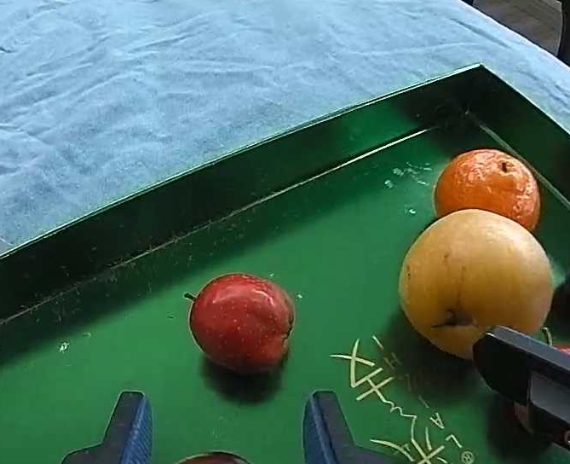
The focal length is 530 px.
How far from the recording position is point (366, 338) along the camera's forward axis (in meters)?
0.19

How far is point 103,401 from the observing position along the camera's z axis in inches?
6.50

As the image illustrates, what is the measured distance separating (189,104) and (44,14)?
0.588 ft

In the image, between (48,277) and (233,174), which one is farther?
(233,174)

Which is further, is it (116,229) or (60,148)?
(60,148)

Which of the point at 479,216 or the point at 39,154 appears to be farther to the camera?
the point at 39,154

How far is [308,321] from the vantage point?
0.19 meters

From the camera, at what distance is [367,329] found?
0.621 ft

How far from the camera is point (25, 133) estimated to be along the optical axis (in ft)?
0.80

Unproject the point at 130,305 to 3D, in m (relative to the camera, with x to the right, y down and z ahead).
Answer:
(-0.058, 0.028, 0.189)

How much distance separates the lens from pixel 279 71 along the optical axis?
0.29m

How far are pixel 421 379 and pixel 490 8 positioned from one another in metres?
1.72

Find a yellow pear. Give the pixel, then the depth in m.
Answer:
[472,282], 0.157 m

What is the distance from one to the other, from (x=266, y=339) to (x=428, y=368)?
64mm

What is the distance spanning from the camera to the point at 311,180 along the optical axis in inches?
9.22

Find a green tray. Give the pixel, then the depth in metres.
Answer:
(178, 197), 0.198 metres

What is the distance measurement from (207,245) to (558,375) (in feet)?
0.47

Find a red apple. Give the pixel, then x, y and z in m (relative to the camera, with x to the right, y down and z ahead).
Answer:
(242, 321), at (-0.013, 0.027, 0.157)

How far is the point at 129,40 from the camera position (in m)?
0.31

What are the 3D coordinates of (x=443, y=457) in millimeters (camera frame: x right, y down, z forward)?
(55, 74, 159)
